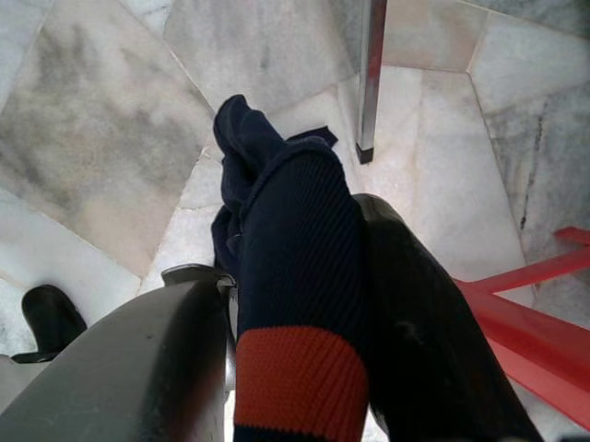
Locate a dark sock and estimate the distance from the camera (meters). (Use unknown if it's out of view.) x=295, y=277, 0.06 m
